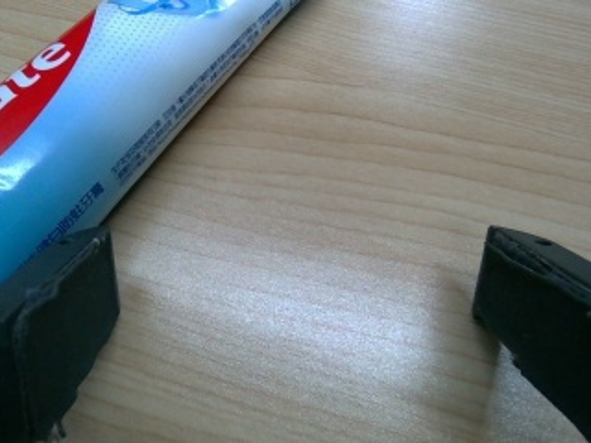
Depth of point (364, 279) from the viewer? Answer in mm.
About 109 mm.

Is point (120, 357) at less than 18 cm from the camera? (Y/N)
Y.

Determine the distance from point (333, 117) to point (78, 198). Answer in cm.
About 8.1 cm.

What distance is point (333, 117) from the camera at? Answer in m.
About 0.132 m.

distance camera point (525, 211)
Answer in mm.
About 122 mm.

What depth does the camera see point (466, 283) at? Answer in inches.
About 4.4 in.

